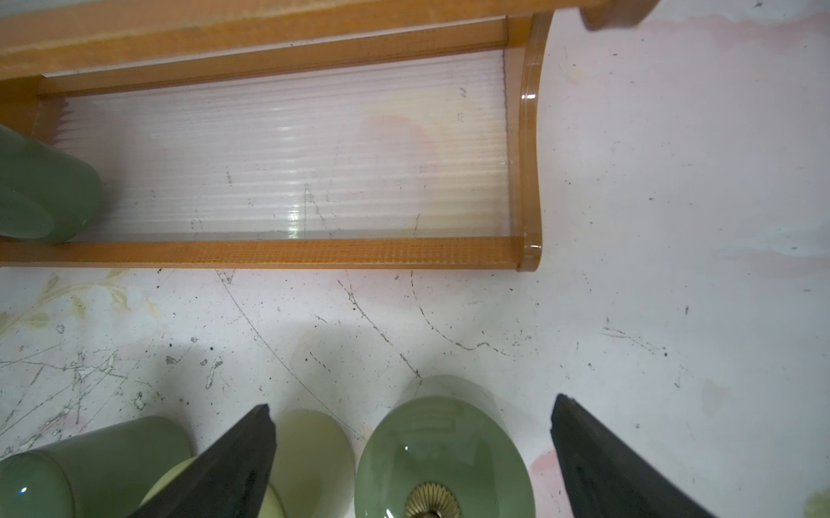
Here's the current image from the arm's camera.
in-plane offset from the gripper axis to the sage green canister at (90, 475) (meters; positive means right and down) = [-0.179, 0.088]
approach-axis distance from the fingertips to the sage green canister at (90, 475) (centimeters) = 2.9
